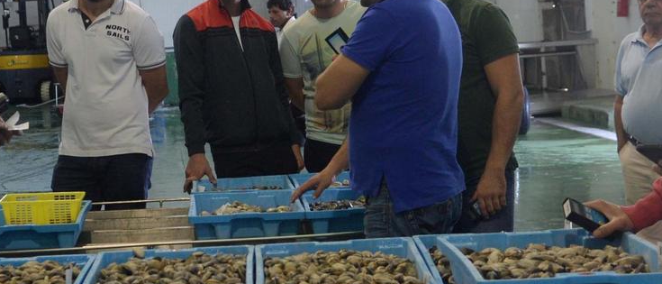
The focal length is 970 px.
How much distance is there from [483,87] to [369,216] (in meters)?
0.61

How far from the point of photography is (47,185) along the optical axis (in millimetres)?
7875

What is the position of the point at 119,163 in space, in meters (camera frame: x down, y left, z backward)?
(0.08, 0.81, -3.69)

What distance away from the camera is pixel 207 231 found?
10.1ft

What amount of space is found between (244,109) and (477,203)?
121cm

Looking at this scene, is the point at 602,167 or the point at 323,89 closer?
the point at 323,89

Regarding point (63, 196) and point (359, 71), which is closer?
point (359, 71)

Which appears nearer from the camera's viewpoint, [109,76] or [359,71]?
[359,71]

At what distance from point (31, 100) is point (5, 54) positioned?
2.83ft

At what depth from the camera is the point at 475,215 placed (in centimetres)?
304

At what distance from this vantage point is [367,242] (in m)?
2.64

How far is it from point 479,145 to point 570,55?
33.8 feet

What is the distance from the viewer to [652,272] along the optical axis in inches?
76.6

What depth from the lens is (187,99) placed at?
3.76 meters

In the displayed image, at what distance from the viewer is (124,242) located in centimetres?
302

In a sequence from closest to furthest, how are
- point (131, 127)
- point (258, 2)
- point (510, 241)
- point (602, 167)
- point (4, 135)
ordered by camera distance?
point (510, 241)
point (4, 135)
point (131, 127)
point (602, 167)
point (258, 2)

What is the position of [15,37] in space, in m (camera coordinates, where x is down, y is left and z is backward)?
(-1.71, 5.14, -15.57)

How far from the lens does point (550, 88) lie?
1344cm

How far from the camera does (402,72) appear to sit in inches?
103

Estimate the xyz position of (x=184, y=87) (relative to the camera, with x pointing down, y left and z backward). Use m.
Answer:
(-0.21, 0.57, -3.77)

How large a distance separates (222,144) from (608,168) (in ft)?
15.7

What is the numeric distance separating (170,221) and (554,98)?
30.7ft

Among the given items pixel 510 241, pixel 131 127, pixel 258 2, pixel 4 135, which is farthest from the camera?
pixel 258 2
